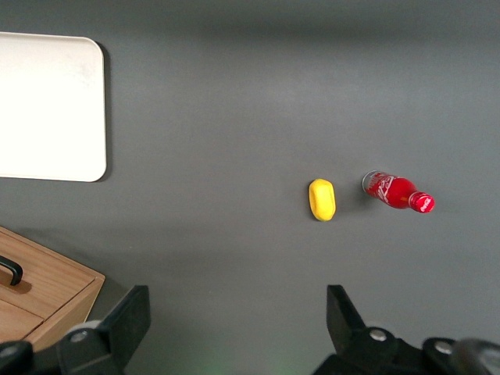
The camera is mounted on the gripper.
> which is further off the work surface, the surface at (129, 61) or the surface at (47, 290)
It's the surface at (47, 290).
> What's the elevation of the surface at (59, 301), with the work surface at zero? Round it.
Its height is 12 cm.
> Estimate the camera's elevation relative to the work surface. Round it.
The camera is at 59 cm.
